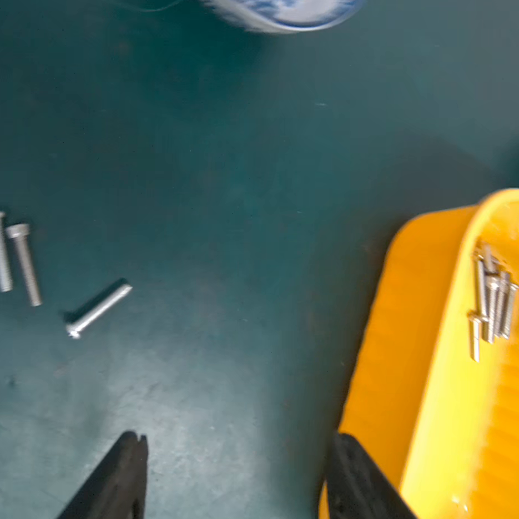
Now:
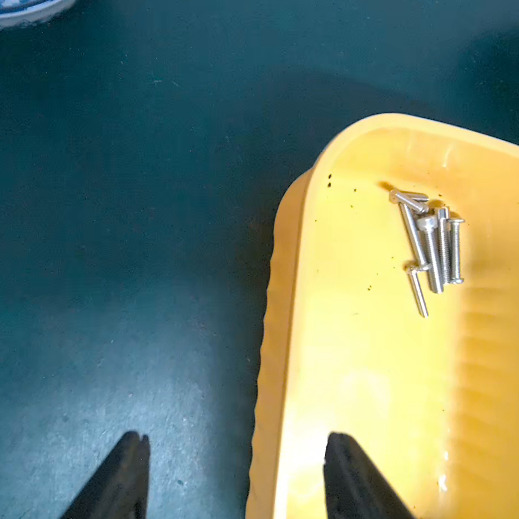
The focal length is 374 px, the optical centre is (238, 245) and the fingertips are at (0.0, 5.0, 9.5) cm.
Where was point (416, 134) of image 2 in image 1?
out of view
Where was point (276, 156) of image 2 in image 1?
[396, 194]
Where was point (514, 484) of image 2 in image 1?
out of view
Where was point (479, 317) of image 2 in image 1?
[516, 371]
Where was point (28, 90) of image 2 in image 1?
[227, 81]
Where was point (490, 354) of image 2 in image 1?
out of view
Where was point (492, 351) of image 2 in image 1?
out of view
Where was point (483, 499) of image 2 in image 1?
out of view
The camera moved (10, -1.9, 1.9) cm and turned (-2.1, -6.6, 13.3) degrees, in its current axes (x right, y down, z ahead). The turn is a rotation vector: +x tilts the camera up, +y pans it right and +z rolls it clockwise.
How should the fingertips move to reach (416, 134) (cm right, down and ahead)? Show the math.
Match in image 1: out of view, so can't triangulate
Depth by eye ≈ 17.5 cm
Right of the camera ≈ 8.3 cm
Down from the camera ≈ -4.9 cm
From the fingertips = (right, down, depth) − fingertips = (8.3, -4.9, 17.5) − (0.0, 5.0, 9.5) = (8.3, -9.9, 8.0) cm
Is that point where the fingertips would close? no
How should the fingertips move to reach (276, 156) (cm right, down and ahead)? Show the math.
Match in image 1: (396, 194)
Lens distortion: small
Without the rotation = (396, 194) rotated by (2.1, 6.6, -13.3) degrees = (432, 134)
Disparity in x = 432 − 276 = 156 px
Pixels from centre = 432 − 238 = 194 px
Depth = (focal length × move right − pixels from centre × move ahead) / disparity = (374 × 10 − 194 × 1.9) / 156 = (3740 − 368.6) / 156 = 3371.4 / 156 = 21.6 cm
Right of the camera ≈ 2.2 cm
Down from the camera ≈ -4.8 cm
From the fingertips = (right, down, depth) − fingertips = (2.2, -4.8, 21.6) − (0.0, 5.0, 9.5) = (2.2, -9.8, 12.1) cm
Is that point where the fingertips would close? no
